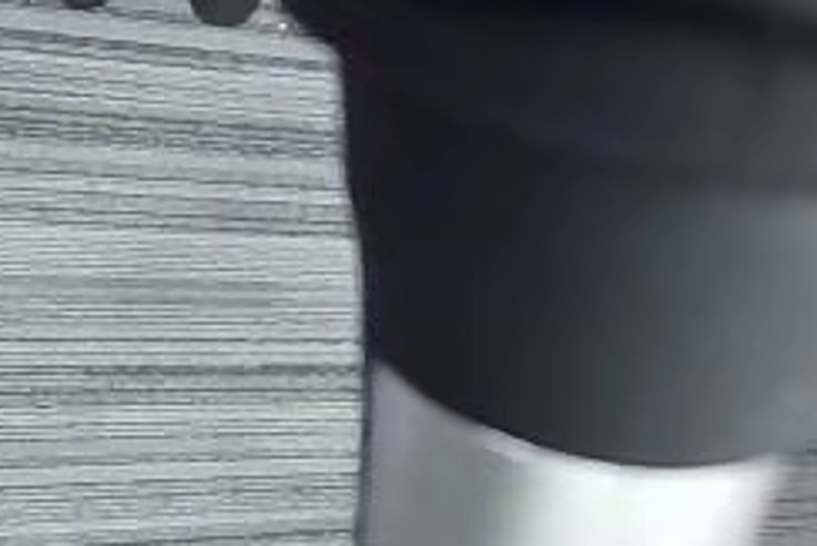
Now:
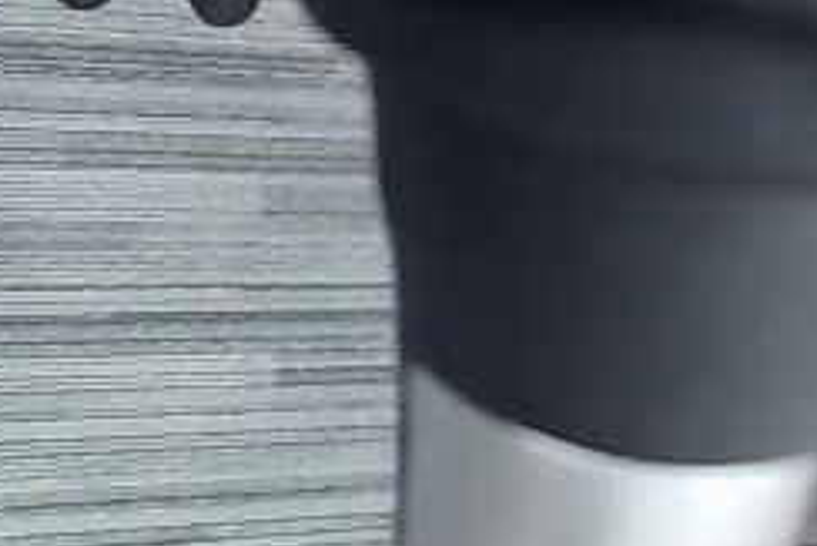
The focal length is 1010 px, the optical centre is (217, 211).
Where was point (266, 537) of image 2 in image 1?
out of view
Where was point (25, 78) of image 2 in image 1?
[183, 152]
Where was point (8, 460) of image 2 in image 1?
[178, 495]
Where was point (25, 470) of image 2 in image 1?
[192, 505]
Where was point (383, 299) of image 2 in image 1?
hidden
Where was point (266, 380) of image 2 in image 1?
hidden
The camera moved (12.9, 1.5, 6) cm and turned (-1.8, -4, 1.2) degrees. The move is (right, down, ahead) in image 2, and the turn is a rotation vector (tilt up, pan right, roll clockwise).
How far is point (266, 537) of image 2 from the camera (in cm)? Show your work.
Match in image 1: out of view, so can't triangulate
Depth ≈ 54.5 cm
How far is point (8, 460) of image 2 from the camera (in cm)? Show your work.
Match in image 1: (178, 495)
Lens distortion: small
Without the rotation = (178, 495) rotated by (1.8, 4, -1.2) degrees = (254, 461)
Parallax in x = 254 − 8 = 246 px
Pixels from centre = 254 − 217 = 37 px
Depth = (focal length × move right − pixels from centre × move ahead) ÷ parallax = (1010 × 12.9 − 37 × 6) ÷ 246 = (13029 − 222) ÷ 246 = 12807 ÷ 246 = 52.1 cm
